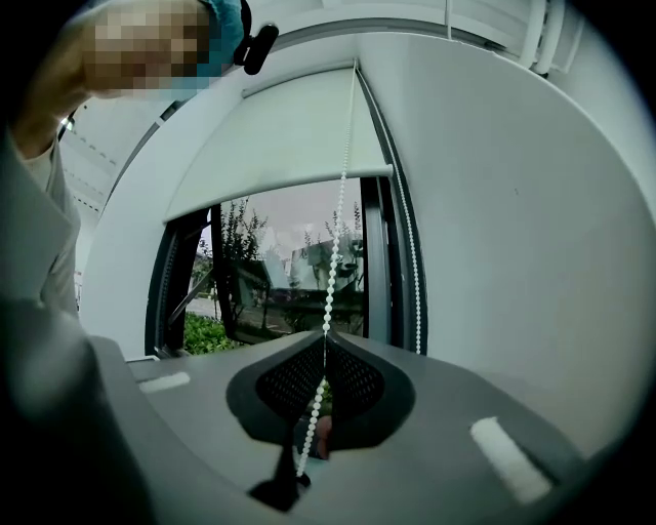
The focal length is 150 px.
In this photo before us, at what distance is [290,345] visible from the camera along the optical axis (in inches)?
3.14

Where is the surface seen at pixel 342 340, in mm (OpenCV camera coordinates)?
(9, 51, 90)

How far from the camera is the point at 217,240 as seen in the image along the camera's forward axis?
58.1cm

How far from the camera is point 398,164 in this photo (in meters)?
0.274

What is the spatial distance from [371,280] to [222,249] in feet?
2.049

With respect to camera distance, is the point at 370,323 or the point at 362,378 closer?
the point at 362,378

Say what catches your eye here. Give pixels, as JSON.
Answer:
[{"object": "chain", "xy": [336, 236]}, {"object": "white roller blind", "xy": [277, 145]}]

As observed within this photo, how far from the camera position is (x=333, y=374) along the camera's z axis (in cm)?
9.2

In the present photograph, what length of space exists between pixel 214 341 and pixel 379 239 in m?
0.991

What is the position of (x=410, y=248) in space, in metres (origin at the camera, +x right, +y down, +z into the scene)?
(0.126, -0.017, 0.224)

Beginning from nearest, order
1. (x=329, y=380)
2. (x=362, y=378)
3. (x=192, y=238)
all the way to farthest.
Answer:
(x=362, y=378) < (x=329, y=380) < (x=192, y=238)

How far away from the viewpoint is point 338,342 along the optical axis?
88 mm

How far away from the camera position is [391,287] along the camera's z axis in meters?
0.257

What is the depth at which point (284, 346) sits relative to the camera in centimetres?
7.8

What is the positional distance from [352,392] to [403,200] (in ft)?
0.915

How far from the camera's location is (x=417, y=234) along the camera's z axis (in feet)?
0.744

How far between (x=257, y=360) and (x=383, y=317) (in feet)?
0.730

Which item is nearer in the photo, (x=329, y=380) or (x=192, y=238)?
(x=329, y=380)
